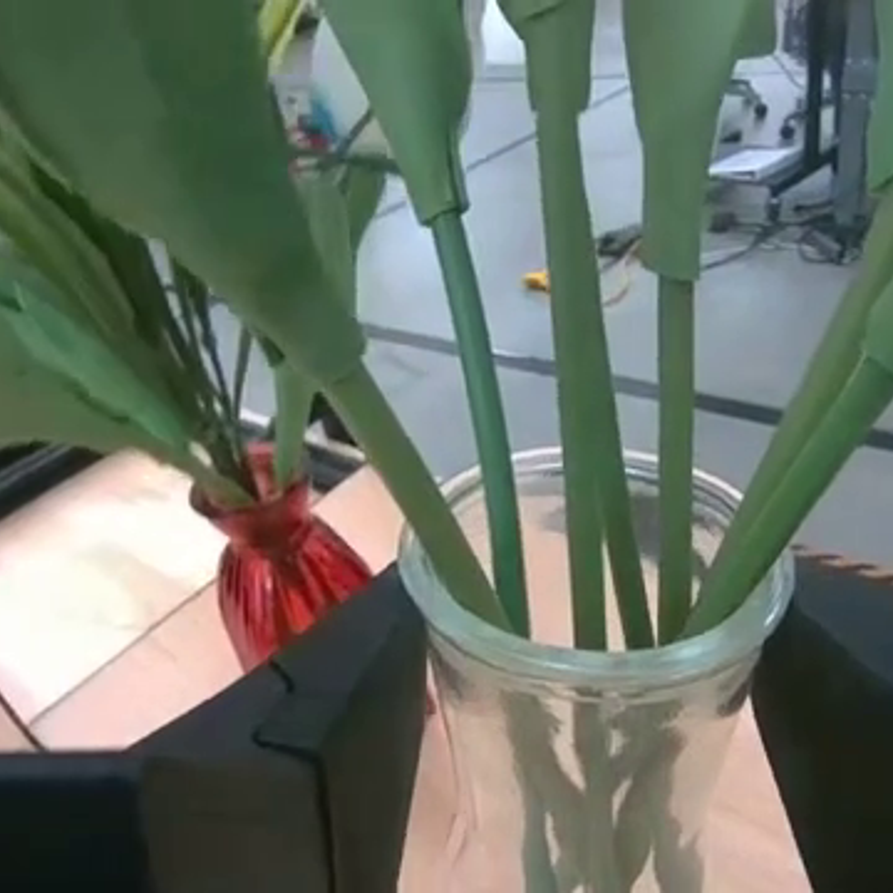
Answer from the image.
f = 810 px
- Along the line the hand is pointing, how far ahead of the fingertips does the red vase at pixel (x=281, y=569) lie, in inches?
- 4.8 in
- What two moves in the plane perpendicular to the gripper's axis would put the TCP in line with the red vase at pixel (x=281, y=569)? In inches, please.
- 3.2 in left, then 2.6 in down
